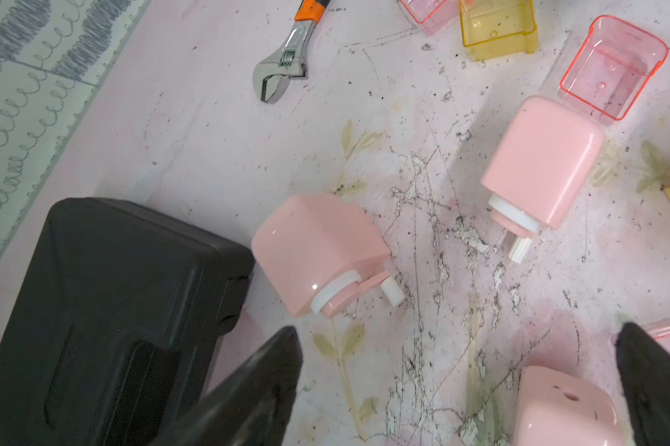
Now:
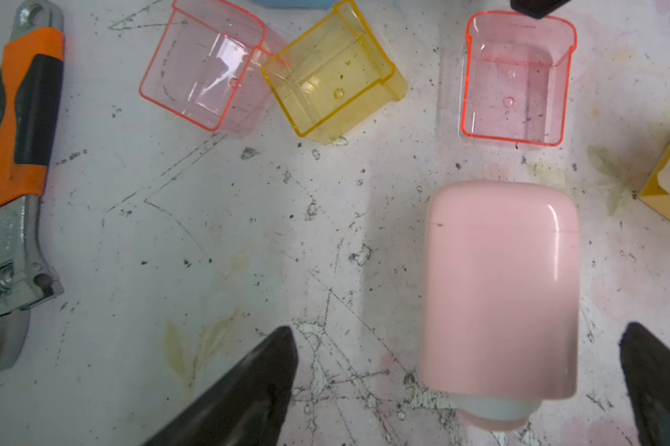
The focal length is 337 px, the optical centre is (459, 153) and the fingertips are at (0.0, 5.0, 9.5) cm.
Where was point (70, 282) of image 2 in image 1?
[312, 75]
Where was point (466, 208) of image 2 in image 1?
[542, 109]
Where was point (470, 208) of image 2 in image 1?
[544, 109]
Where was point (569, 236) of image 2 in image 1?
[591, 149]
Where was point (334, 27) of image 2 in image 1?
out of view
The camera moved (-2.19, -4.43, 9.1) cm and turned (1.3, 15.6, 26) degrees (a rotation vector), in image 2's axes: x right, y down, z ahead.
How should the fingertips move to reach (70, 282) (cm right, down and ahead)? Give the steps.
Same point in image 1: (312, 75)
Lens distortion: small, but non-square pixels can throw off triangulation
Estimated depth ≈ 19.3 cm
Right of the camera ≈ -22.3 cm
Down from the camera ≈ 6.9 cm
Offset = (right, down, depth) − fingertips = (-22.3, 6.9, 19.3) − (0.0, 5.0, 9.5) = (-22.3, 1.9, 9.8) cm
Between the fingers? no
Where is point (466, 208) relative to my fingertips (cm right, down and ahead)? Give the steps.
Same point in image 1: (542, 109)
Lens distortion: small
Corrected for the turn = (542, 109) rotated by (-1.3, -15.6, -26) degrees = (426, 106)
Disparity in y = 106 − 208 = -102 px
Pixels from centre = 106 − 153 = -47 px
Depth = (focal length × move down − pixels from centre × move ahead) ÷ disparity = (337 × (-4.43) − (-47) × 9.1) ÷ (-102) = (-1492.91 − (-427.7)) ÷ (-102) = -1065.21 ÷ (-102) = 10.4 cm
Right of the camera = (x − centre x) × depth ÷ focal length = (466 − 459) × 10.4 ÷ 337 = 0.2 cm
Down from the camera = (y − centre y) × depth ÷ focal length = (208 − 153) × 10.4 ÷ 337 = 1.7 cm
Offset = (right, down, depth) − fingertips = (0.2, 1.7, 10.4) − (0.0, 5.0, 9.5) = (0.2, -3.3, 0.9) cm
Between the fingers? no
